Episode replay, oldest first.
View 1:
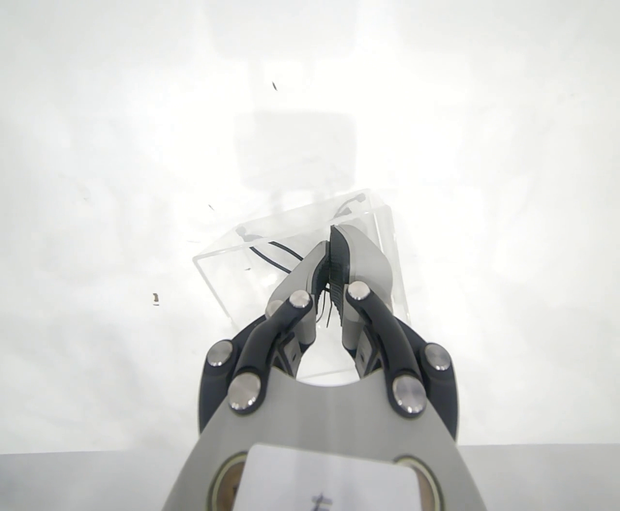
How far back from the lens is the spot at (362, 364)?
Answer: Looks like 8.3 cm.
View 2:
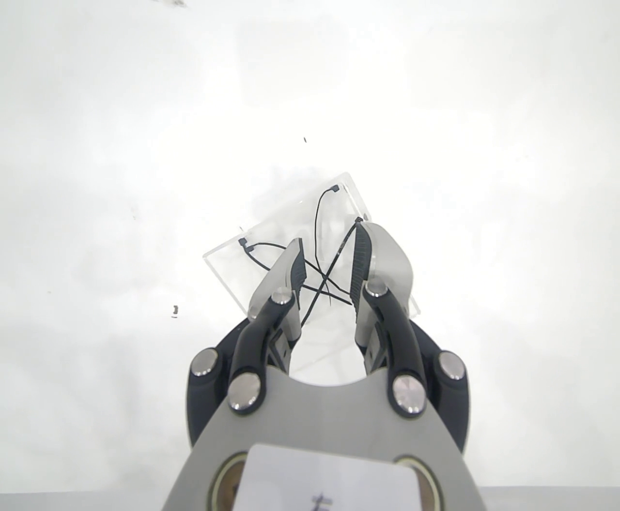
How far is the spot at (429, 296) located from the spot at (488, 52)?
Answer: They're about 16.5 cm apart.
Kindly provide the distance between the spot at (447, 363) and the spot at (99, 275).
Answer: Around 24.2 cm.
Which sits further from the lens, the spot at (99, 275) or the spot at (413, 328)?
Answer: That's the spot at (99, 275).
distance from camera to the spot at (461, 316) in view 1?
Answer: 16.8 cm, roughly.
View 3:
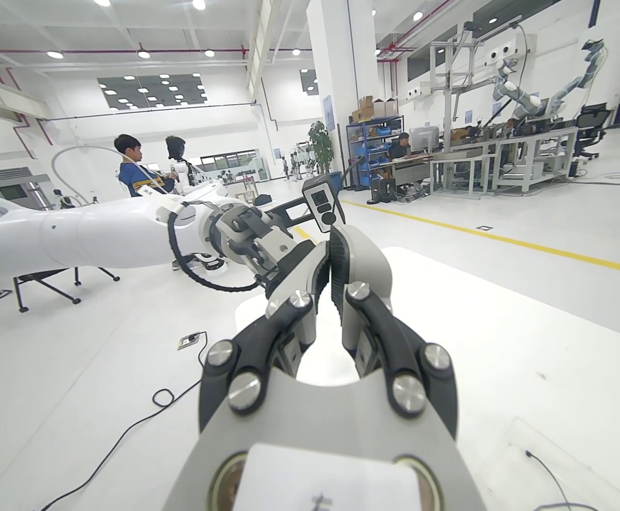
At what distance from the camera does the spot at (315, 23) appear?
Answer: Roughly 452.5 cm.
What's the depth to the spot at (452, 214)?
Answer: Roughly 294.6 cm from the viewpoint.
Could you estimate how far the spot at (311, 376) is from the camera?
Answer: Close to 37.6 cm.
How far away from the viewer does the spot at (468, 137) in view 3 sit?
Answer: It's about 385.8 cm away.
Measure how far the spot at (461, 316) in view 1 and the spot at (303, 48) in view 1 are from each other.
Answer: 20.1 cm or so.
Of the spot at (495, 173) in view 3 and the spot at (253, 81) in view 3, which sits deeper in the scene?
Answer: The spot at (253, 81) in view 3 is the more distant one.
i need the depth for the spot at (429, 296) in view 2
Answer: About 17.4 cm.
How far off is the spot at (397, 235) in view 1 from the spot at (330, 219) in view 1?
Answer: Around 4.6 cm.
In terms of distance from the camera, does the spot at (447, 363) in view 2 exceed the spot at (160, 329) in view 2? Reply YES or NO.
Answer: NO
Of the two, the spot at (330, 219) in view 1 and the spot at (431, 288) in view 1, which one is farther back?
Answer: The spot at (431, 288) in view 1, it's more distant.
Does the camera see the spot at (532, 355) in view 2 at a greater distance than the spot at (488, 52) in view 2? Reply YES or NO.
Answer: YES
